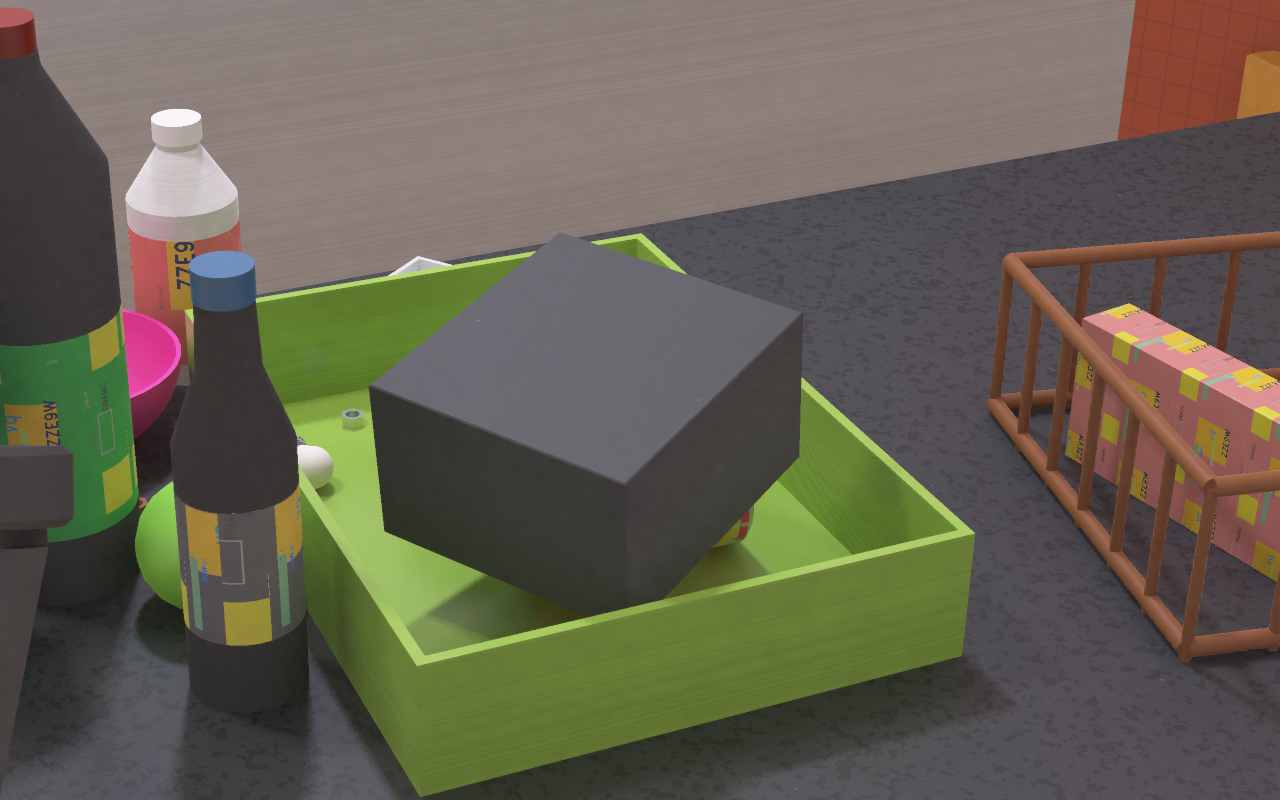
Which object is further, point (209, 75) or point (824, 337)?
point (209, 75)

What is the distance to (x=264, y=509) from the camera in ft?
3.599

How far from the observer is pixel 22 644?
2.284ft

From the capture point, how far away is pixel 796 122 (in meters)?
2.022

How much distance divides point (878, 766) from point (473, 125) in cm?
89.4

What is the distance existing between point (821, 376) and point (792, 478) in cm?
15.8

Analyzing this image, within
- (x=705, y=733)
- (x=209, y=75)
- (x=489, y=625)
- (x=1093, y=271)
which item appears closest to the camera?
(x=705, y=733)

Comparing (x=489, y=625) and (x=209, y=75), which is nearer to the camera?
(x=489, y=625)

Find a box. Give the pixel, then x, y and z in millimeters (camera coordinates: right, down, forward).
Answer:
(589, 425), at (-24, 12, 1118)

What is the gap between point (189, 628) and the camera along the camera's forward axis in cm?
113.9

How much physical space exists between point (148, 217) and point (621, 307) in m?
0.354

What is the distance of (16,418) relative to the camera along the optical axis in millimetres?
1171

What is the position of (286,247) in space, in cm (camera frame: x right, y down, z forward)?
(-28.3, -12.2, 185.0)

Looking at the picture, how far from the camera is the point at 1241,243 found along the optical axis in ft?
4.662

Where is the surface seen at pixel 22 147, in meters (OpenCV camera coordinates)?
(-0.299, -0.122, 1.117)

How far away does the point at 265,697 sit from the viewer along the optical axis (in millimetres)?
1145

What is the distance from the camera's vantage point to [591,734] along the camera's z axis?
1119 millimetres

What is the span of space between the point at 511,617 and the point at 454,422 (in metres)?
0.143
